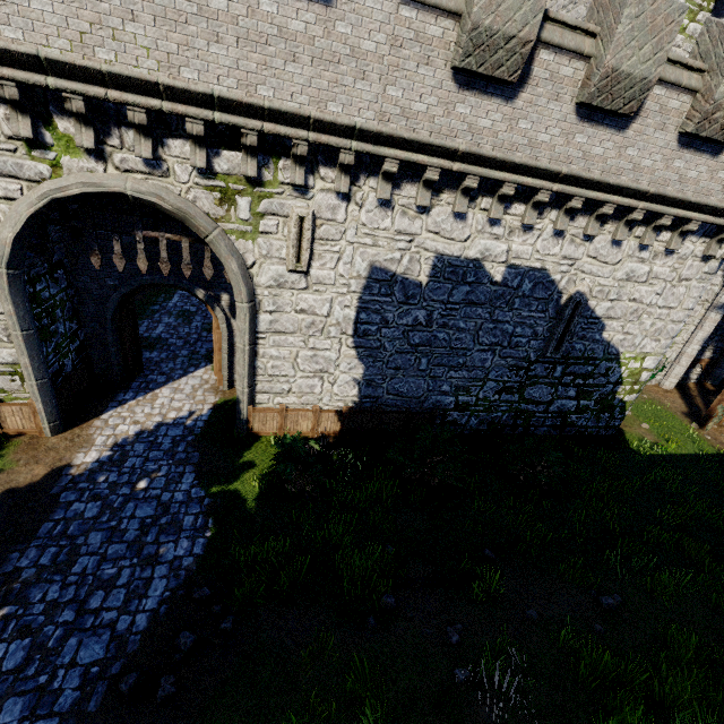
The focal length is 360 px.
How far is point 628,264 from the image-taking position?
35.6 ft

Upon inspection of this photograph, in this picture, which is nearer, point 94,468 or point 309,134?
point 309,134

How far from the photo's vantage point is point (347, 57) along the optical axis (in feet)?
22.3

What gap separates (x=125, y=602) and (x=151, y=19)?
33.6ft

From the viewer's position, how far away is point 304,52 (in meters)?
6.63

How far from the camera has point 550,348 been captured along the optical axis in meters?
11.7

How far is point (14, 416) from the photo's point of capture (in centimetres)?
939

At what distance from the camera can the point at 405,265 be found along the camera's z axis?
31.3ft

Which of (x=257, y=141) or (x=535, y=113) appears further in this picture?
(x=535, y=113)

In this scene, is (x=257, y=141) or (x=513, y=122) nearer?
(x=257, y=141)

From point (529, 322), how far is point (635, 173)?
4.42 meters

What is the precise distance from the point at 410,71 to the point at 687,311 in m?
12.0

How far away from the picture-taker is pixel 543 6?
657 centimetres

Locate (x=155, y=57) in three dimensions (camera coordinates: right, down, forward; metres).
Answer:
(-3.59, -5.30, 6.29)

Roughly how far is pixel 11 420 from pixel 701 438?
24750mm

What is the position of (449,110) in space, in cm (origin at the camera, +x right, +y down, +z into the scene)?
(183, -525, 755)

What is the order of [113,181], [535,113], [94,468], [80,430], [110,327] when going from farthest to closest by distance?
1. [110,327]
2. [80,430]
3. [94,468]
4. [535,113]
5. [113,181]

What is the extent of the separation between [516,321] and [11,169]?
12513 millimetres

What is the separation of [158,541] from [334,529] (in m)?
3.83

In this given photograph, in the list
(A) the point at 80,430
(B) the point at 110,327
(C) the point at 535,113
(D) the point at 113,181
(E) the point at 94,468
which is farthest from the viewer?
(B) the point at 110,327

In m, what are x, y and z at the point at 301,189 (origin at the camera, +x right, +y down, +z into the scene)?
(-1.37, -3.90, 8.18)

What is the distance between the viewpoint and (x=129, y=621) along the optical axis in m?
6.46

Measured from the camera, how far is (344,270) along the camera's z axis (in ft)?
30.5
